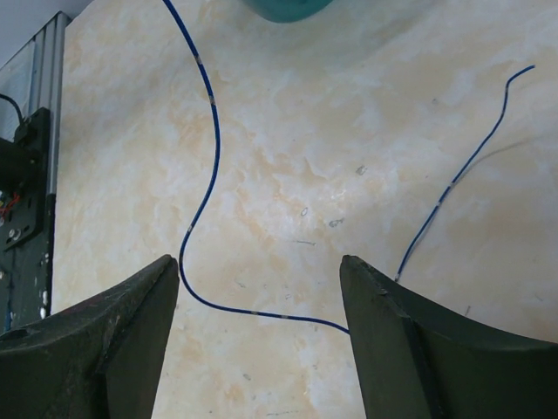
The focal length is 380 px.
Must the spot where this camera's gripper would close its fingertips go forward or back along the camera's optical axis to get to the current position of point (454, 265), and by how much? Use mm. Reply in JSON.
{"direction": "forward", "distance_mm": 56}

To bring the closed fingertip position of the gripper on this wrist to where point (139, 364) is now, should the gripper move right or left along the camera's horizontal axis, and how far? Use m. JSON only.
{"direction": "left", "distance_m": 0.031}

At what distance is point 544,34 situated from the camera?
21.9 cm

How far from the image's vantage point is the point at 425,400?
74 millimetres

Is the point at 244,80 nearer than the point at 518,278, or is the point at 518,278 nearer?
the point at 518,278

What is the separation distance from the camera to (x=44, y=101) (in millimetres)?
539

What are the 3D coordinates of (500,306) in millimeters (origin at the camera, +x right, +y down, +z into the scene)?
(110, 48, 188)

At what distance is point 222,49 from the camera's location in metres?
0.366

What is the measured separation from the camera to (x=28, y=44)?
2.117 feet

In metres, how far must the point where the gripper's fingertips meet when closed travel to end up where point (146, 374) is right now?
0.058

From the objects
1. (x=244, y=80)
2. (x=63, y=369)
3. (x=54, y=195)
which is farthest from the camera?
(x=54, y=195)

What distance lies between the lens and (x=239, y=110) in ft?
1.076

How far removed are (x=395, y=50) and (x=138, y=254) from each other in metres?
0.267

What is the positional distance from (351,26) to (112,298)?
27.5 centimetres

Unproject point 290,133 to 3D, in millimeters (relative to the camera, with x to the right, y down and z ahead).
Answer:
(9, -58, 290)

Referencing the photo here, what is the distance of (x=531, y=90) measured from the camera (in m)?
0.213

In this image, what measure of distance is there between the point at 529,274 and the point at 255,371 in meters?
0.167

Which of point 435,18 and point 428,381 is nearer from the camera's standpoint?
point 428,381

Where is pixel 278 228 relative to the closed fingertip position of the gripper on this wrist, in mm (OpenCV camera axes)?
(7, -8, 120)

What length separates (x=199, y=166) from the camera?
1.084 feet

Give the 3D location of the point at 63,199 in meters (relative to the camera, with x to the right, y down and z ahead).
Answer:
(-0.251, -0.012, 0.430)

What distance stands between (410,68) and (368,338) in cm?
20.5

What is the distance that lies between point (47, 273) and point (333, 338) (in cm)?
33.2

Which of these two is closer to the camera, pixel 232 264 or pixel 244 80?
pixel 232 264

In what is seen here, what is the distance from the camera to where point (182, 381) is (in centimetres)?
26.9

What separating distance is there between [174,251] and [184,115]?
5.37 inches

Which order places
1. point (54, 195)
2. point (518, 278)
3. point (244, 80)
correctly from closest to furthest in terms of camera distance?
point (518, 278)
point (244, 80)
point (54, 195)
